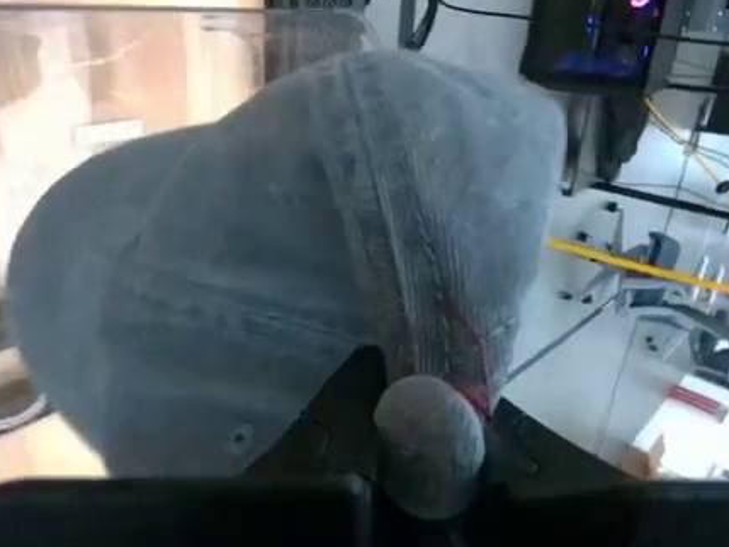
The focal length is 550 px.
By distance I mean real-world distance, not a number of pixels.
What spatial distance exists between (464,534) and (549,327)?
386.2 centimetres

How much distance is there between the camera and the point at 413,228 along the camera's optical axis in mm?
95

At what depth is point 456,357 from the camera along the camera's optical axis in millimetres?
89

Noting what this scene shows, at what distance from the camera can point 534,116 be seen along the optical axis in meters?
0.108

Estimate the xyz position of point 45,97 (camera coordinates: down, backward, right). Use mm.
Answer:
(-95, -290, -173)

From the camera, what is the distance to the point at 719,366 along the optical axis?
4338 millimetres

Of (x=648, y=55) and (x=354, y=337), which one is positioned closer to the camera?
(x=354, y=337)

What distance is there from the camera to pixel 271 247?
0.109 metres

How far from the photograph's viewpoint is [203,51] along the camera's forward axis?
35.1 centimetres

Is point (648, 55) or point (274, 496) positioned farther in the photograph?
point (648, 55)

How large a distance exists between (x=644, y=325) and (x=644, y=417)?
0.732 metres

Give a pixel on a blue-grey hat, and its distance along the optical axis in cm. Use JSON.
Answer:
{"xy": [301, 270], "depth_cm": 10.5}

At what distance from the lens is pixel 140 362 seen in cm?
11.8

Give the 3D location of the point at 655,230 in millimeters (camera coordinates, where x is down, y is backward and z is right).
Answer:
(-296, -3829, 1975)

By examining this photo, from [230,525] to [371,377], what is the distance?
0.177 feet

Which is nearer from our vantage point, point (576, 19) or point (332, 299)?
point (332, 299)

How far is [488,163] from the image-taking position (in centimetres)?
10.1

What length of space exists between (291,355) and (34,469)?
337mm
